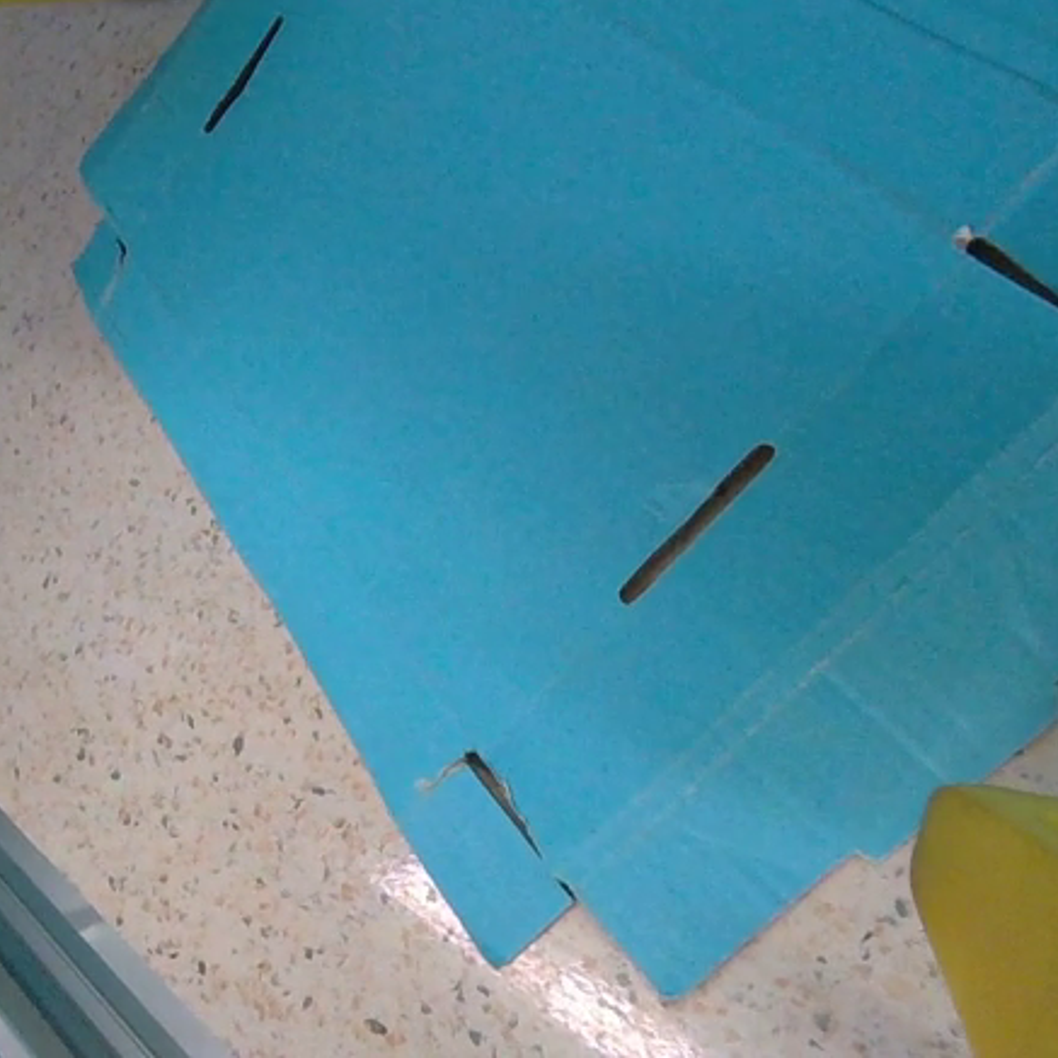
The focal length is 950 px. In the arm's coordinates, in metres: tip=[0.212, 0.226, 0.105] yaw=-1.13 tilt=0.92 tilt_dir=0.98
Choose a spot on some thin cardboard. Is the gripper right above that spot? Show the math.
Thin cardboard: at (524, 209)
Going straight down, the gripper lands at: (738, 804)
Gap right in the picture: about -0.033 m
Gap up in the picture: about 0.131 m
Picture right, in the arm's axes = (cos(yaw), sin(yaw)) = (cos(-1.13), sin(-1.13)) = (0.427, -0.904)
Picture up, in the arm's axes = (-sin(yaw), cos(yaw)) = (0.904, 0.427)
Move = gap right * picture right + gap up * picture up = -0.033 * (0.427, -0.904) + 0.131 * (0.904, 0.427) = (0.104, 0.086) m
New position = tip + move = (0.212, 0.226) + (0.104, 0.086) = (0.316, 0.312) m
Distance to move = sqrt(0.104^2 + 0.086^2) = 0.135 m
Lined up (within 0.02 m)? 0.135 >= 0.02, so no
